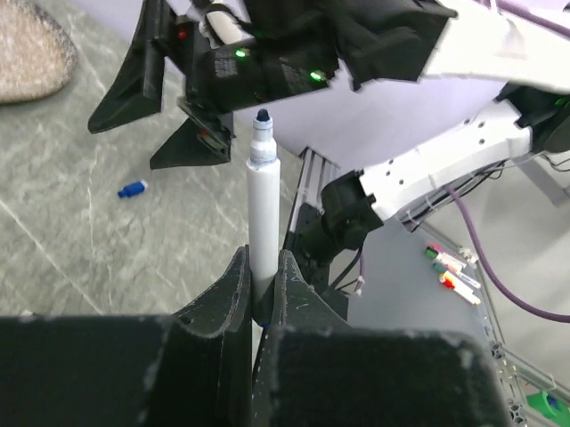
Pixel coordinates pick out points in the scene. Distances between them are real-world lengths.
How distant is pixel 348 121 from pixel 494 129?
1.194ft

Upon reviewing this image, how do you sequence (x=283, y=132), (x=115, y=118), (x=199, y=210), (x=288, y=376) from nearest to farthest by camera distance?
(x=288, y=376)
(x=115, y=118)
(x=199, y=210)
(x=283, y=132)

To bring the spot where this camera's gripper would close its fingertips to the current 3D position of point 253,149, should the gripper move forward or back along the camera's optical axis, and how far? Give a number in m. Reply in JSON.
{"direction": "back", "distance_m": 0.063}

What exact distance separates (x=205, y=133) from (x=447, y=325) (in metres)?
0.60

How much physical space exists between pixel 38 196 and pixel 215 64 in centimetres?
24.9

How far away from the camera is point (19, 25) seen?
0.49 metres

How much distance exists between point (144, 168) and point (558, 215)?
0.99m

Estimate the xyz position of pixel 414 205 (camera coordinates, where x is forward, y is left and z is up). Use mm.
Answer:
(811, -305, 23)

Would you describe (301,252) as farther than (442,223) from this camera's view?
No

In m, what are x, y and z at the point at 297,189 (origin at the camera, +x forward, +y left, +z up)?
(0.658, -0.025, 0.049)

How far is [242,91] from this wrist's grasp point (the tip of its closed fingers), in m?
0.19

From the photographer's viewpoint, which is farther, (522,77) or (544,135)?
(544,135)

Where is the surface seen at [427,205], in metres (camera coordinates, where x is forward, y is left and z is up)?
(0.789, -0.325, 0.024)

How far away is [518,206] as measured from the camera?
0.89 meters

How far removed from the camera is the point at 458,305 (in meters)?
0.74

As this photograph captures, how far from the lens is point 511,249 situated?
3.189 feet

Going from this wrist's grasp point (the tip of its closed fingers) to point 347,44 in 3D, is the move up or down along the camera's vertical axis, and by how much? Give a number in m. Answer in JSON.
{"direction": "up", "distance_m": 0.146}

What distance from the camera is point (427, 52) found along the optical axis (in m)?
0.26

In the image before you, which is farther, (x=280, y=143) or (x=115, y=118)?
(x=280, y=143)

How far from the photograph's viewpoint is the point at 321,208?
0.66 m

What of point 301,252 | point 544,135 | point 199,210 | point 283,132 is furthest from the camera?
point 283,132

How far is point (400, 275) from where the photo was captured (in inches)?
26.81

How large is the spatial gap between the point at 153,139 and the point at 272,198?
0.48 m

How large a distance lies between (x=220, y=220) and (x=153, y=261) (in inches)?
4.88

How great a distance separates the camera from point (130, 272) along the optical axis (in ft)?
1.25

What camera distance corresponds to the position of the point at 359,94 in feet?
2.25

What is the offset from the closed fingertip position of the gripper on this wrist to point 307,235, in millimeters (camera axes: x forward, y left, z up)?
(390, -43, -12)
